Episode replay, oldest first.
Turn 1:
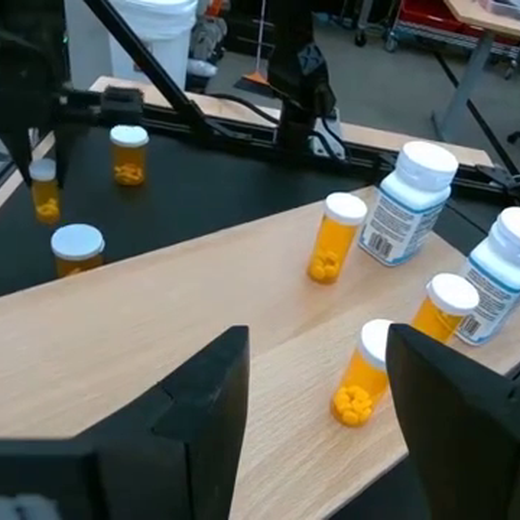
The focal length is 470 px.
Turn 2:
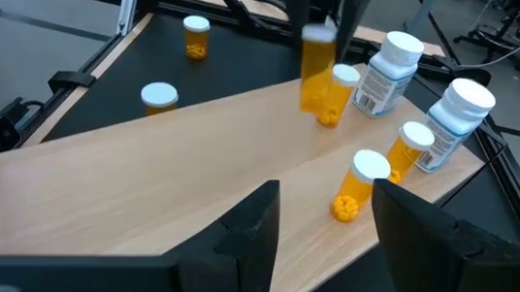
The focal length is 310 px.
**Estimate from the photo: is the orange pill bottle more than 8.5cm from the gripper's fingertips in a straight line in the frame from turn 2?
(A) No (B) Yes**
B

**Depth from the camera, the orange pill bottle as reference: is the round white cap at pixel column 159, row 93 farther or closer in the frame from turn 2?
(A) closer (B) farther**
B

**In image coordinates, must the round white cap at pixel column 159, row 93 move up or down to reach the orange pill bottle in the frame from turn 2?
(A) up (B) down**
B

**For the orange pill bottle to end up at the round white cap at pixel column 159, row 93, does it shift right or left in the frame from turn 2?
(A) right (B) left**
B

